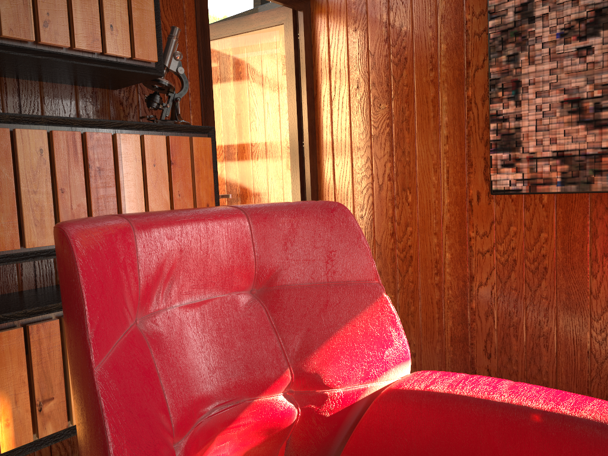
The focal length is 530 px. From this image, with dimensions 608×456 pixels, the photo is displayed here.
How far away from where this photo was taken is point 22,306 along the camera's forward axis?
143cm

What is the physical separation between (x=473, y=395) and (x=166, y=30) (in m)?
1.81

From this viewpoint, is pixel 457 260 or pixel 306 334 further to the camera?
pixel 457 260

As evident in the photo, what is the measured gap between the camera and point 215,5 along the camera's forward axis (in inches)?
983

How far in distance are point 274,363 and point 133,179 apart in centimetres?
91

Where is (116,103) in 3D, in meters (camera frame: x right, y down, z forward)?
(-0.68, -0.45, 1.90)

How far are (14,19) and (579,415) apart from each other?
1.50 meters

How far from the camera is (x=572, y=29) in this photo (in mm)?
1884

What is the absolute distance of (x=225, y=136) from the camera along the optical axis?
3018mm

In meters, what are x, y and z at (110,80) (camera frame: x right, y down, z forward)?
(-0.64, -0.49, 1.73)

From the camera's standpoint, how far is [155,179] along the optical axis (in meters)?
1.67

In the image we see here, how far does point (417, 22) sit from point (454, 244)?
1000 mm

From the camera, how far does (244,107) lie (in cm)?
293

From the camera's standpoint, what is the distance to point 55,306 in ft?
4.79

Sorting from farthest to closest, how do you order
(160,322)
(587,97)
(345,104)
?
(345,104) → (587,97) → (160,322)

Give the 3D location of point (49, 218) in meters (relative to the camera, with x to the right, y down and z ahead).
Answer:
(-0.69, -0.02, 1.42)

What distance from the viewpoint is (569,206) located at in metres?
2.01

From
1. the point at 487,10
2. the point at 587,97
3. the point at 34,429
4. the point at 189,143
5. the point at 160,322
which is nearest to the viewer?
the point at 160,322

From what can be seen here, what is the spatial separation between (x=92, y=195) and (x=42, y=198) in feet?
0.47

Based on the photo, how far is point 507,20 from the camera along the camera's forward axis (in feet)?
6.65

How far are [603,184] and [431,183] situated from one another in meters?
0.70

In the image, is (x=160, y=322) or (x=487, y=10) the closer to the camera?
(x=160, y=322)
